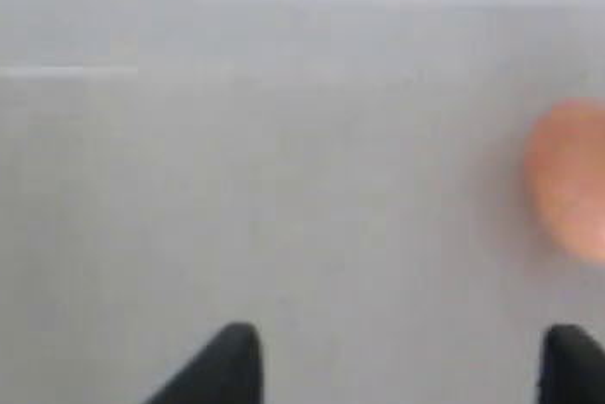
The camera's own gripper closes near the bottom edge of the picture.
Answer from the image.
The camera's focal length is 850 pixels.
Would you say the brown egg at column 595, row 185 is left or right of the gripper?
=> right
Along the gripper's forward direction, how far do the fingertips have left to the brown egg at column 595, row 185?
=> 15.3 cm
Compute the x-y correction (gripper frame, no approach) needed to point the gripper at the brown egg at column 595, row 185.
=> right 6.2 cm, down 3.3 cm
